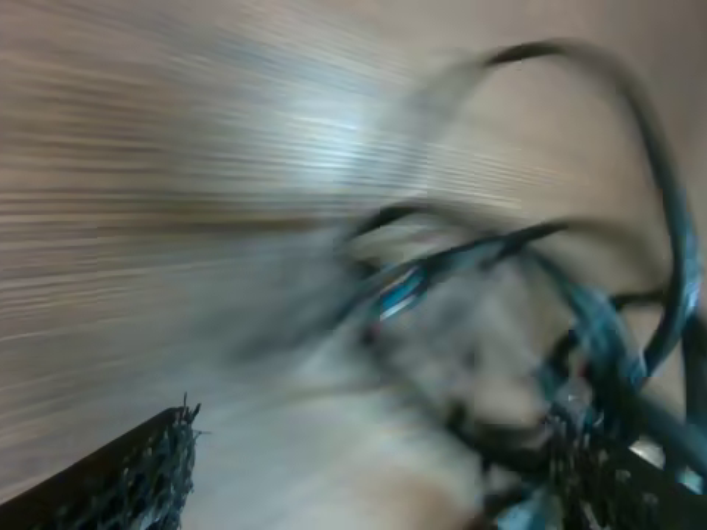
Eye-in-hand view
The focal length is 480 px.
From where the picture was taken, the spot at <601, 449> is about 8 cm away.
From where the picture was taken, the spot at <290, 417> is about 23 cm away.
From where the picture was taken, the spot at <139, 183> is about 14 cm away.
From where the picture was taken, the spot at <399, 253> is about 25 cm away.
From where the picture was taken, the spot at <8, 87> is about 12 cm away.
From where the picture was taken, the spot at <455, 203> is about 27 cm away.
